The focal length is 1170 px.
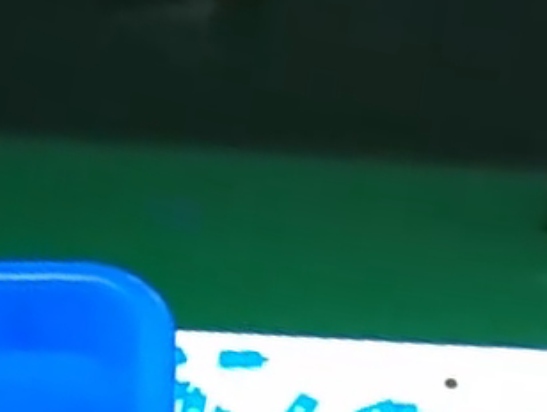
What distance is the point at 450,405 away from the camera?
0.388 m

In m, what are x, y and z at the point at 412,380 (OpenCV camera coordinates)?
(0.047, 0.059, 0.394)

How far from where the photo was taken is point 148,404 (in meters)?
0.347

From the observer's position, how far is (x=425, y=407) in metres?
0.386

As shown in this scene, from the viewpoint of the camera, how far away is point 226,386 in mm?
386

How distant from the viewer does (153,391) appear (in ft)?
1.149

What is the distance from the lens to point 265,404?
15.08 inches

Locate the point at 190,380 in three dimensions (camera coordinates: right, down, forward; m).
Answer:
(-0.027, 0.058, 0.385)

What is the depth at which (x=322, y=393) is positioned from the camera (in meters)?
0.387

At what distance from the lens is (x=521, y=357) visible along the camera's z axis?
407 millimetres

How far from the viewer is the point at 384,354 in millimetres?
402
